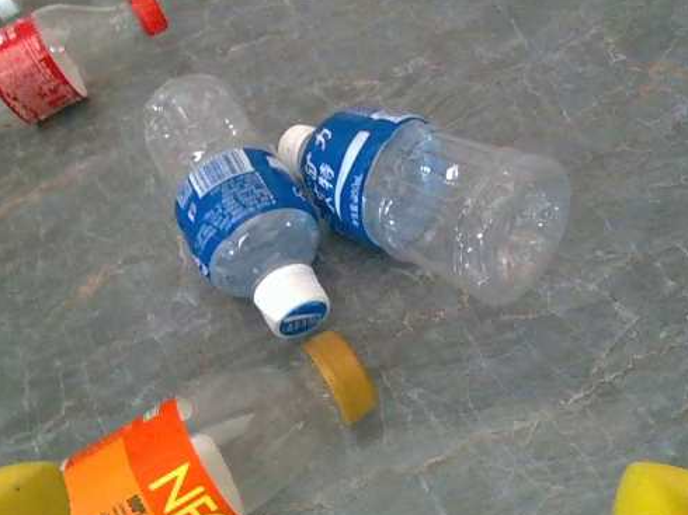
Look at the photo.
Prompt: In a horizontally flipped copy of this photo, is the gold cap located at [332, 355] to the left or right of the orange label located at [148, 504]?
[A] right
[B] left
Response: B

Prompt: If I drag the red-and-white label located at [20, 69] straight toward the orange label located at [148, 504], which way does it move in the image, right or left?
[A] right
[B] left
Response: A

Prompt: Placing cropped thumbnails of the gold cap located at [332, 355] and the red-and-white label located at [20, 69] side by side in their original left-to-right order, which would be at the left end, the red-and-white label located at [20, 69] or the gold cap located at [332, 355]?
[A] the gold cap
[B] the red-and-white label
Response: B

Prompt: Would the orange label located at [148, 504] need a longer hook than the red-and-white label located at [20, 69] to pull it in to the camera?
[A] yes
[B] no
Response: B

Prompt: Discarding the one that sits higher in the picture, which of the orange label located at [148, 504] or the red-and-white label located at [20, 69] is kept?
[A] the red-and-white label
[B] the orange label
Response: B

